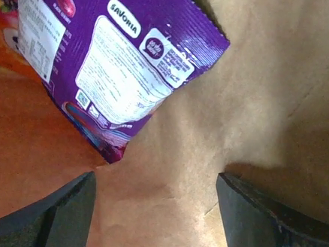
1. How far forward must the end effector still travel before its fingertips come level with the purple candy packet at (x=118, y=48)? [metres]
0.069 metres
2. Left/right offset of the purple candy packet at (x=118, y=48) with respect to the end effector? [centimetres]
left 2.3 centimetres
